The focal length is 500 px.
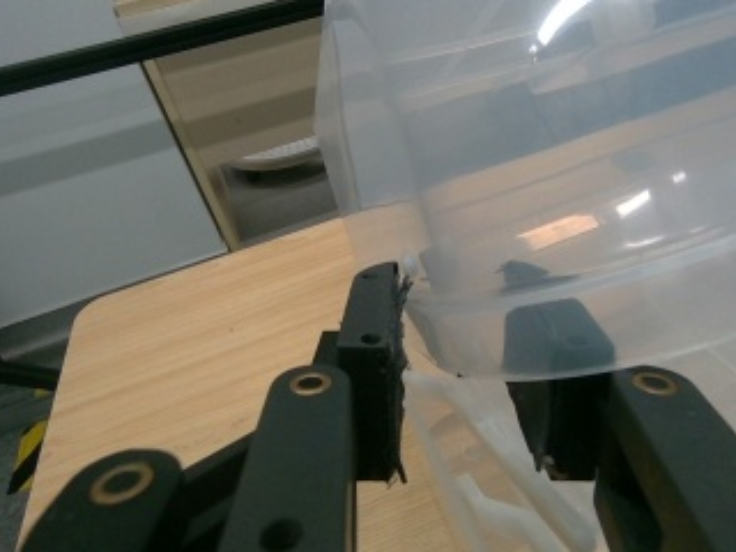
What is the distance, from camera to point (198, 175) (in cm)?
138.7

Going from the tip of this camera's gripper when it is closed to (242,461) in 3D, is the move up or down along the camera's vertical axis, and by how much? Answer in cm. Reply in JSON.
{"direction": "down", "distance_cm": 1.9}

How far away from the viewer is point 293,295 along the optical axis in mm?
426

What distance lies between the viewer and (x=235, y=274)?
464 millimetres

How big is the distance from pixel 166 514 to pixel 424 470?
242mm

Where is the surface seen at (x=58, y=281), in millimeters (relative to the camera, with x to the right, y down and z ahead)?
(-838, 16, 1413)

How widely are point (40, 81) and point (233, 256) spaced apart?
2.198 ft

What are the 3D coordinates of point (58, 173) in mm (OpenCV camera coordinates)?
(-752, -250, 1266)

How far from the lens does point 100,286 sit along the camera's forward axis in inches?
57.26

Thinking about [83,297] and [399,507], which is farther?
[83,297]

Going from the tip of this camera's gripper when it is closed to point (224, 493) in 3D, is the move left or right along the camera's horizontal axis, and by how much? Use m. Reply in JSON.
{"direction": "left", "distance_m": 0.037}

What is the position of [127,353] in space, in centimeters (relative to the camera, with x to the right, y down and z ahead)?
(-19.0, 6.1, 40.9)

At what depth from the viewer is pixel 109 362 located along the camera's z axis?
15.97 inches

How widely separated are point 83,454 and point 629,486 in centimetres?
36.1

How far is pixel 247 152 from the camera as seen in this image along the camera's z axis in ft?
4.622

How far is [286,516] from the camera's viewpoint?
0.052 meters

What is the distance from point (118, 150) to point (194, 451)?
1.163m

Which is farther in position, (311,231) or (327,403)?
(311,231)

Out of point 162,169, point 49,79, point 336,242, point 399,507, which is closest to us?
point 399,507

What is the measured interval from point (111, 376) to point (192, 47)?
74.6 cm

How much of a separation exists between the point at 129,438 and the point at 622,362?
34.4cm

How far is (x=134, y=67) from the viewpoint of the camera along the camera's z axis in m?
1.199

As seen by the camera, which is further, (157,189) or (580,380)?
(157,189)

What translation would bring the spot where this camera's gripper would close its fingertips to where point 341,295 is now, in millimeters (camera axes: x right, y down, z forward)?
(-39, 9, 301)

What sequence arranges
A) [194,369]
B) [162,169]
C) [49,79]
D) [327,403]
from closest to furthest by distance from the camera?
[327,403], [194,369], [49,79], [162,169]

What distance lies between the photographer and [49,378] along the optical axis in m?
1.212

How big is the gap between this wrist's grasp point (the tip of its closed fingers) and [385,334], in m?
0.033
